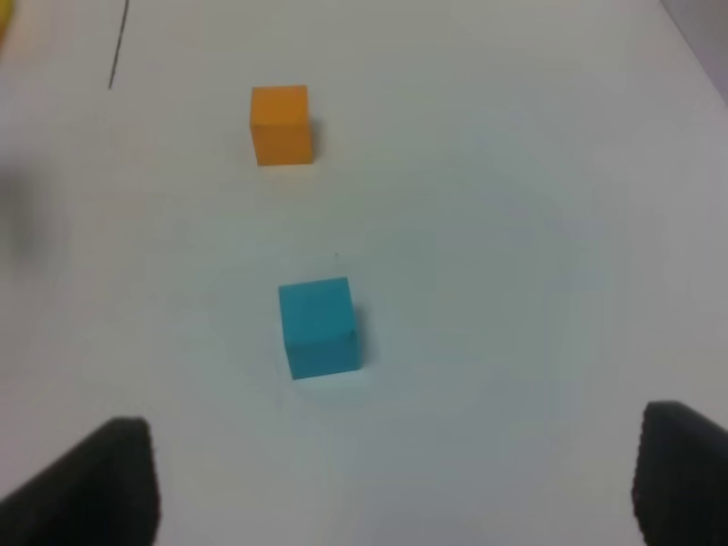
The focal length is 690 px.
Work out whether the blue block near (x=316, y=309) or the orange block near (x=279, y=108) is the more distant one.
The more distant is the orange block.
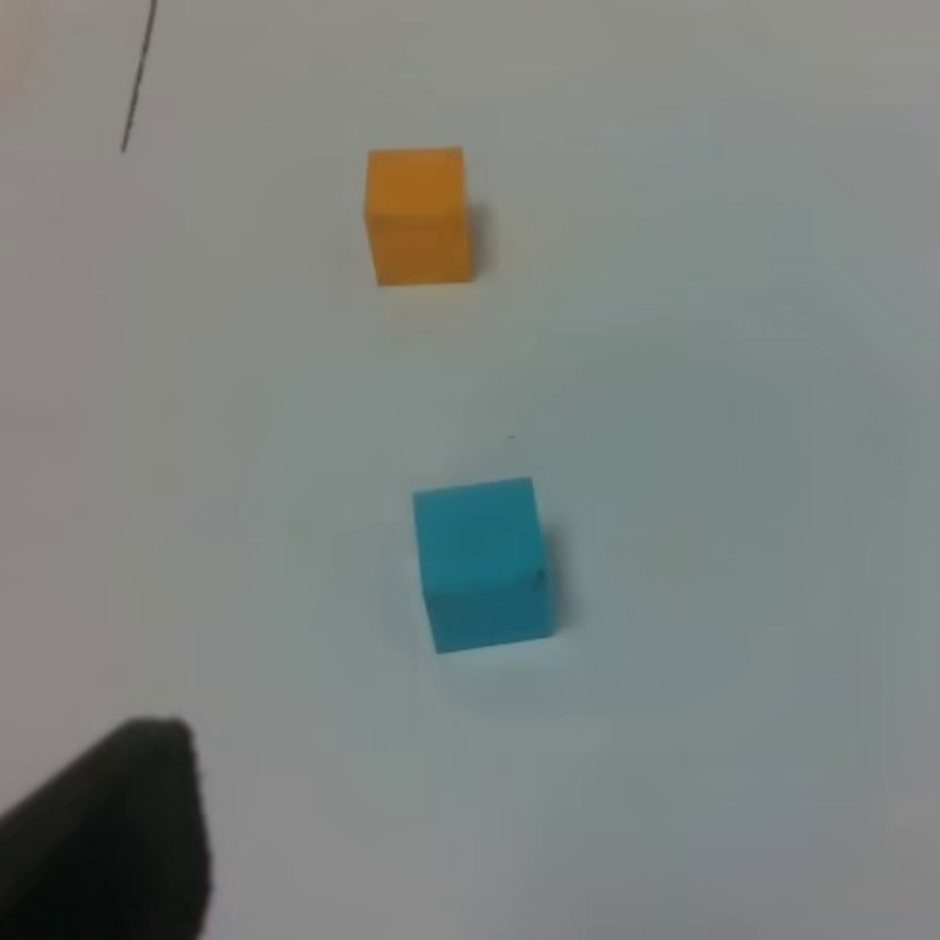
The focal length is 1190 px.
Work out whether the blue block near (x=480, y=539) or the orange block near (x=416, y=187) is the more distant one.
The more distant is the orange block.
